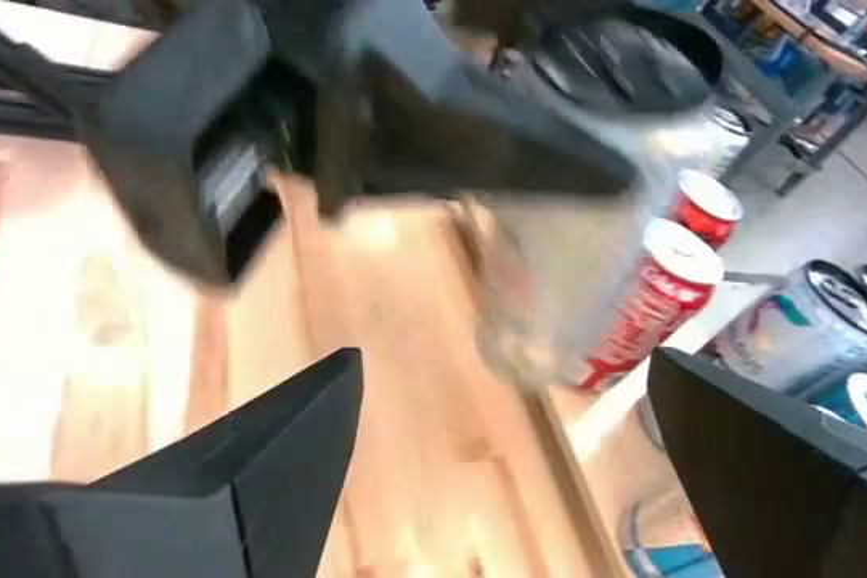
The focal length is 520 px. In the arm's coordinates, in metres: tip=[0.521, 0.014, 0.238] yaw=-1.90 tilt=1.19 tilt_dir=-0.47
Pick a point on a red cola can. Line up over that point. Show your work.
Red cola can: pixel (681, 273)
Where the gripper would land: below the image
Offset right in the image ≈ 0.142 m
Offset up in the image ≈ 0.153 m
Image right, in the arm's axes = (cos(yaw), sin(yaw)) = (cos(-1.90), sin(-1.90)) = (-0.323, -0.946)
Image up, in the arm's axes = (-sin(yaw), cos(yaw)) = (0.946, -0.323)
Move = offset right * image right + offset up * image up = 0.142 * (-0.323, -0.946) + 0.153 * (0.946, -0.323) = (0.099, -0.184) m
Goal = tip + move = (0.521, 0.014) + (0.099, -0.184) = (0.620, -0.170) m
Distance to move = sqrt(0.099^2 + (-0.184)^2) = 0.209 m
Lined up to begin with (within 0.02 m)? 0.209 >= 0.02, so no
